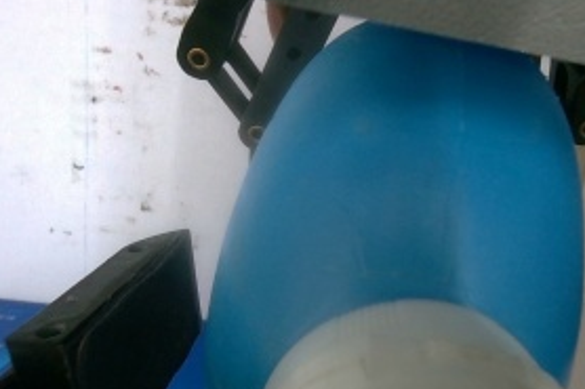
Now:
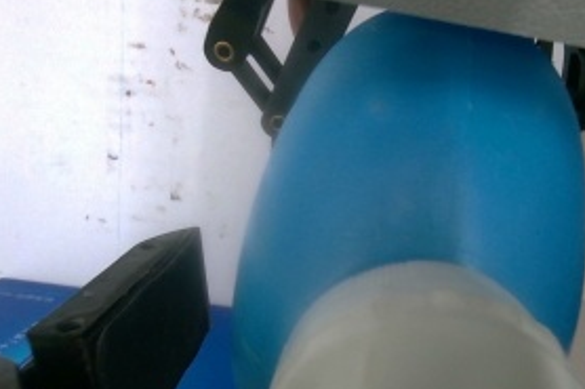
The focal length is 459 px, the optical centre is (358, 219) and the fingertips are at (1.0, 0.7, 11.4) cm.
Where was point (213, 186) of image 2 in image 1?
[187, 196]
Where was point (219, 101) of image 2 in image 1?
[193, 108]
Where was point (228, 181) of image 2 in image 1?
[202, 191]
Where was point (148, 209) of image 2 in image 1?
[117, 220]
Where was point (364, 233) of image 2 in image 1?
[349, 268]
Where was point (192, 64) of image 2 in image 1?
[161, 69]
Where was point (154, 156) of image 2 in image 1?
[123, 165]
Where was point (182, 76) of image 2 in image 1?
[151, 82]
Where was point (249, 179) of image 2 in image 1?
[224, 189]
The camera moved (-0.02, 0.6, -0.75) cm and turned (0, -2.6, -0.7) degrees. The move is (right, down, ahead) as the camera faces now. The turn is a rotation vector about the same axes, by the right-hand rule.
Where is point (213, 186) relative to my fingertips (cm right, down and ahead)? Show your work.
Match in image 1: (187, 196)
Lens distortion: small
With the camera's turn undone = (187, 196) rotated by (0, 2.6, 0.7) degrees = (211, 194)
Disparity in y = 194 - 186 = 8 px, too small to triangulate
Depth by eye ≈ 32.4 cm
Right of the camera = (x - centre x) * depth / focal length = (213 - 358) * 32.4 / 459 = -10.2 cm
Down from the camera = (y - centre y) * depth / focal length = (186 - 219) * 32.4 / 459 = -2.3 cm
Offset = (right, down, depth) - fingertips = (-10.2, -2.3, 32.4) - (1.0, 0.7, 11.4) = (-11.2, -3.0, 21.0) cm
Between the fingers? no
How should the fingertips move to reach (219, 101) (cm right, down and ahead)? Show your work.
Match in image 1: (193, 108)
Lens distortion: small
With the camera's turn undone = (193, 108) rotated by (0, 2.6, 0.7) degrees = (217, 108)
Disparity in y = 108 - 101 = 7 px, too small to triangulate
Depth by eye ≈ 31.0 cm
Right of the camera = (x - centre x) * depth / focal length = (219 - 358) * 31.0 / 459 = -9.4 cm
Down from the camera = (y - centre y) * depth / focal length = (101 - 219) * 31.0 / 459 = -8.0 cm
Offset = (right, down, depth) - fingertips = (-9.4, -8.0, 31.0) - (1.0, 0.7, 11.4) = (-10.4, -8.7, 19.6) cm
Between the fingers? no
